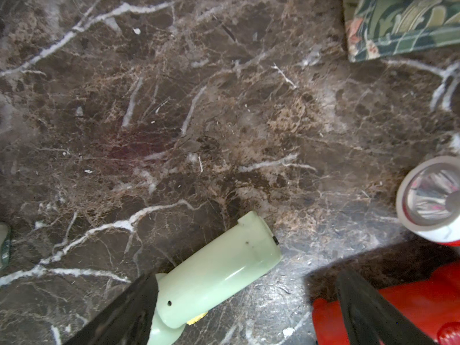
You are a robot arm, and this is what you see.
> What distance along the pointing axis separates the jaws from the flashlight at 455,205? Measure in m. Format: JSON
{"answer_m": 0.021}
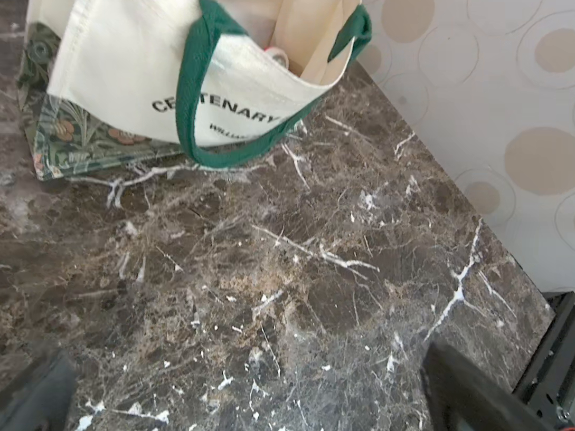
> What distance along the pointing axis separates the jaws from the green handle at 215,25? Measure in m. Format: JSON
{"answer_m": 0.157}
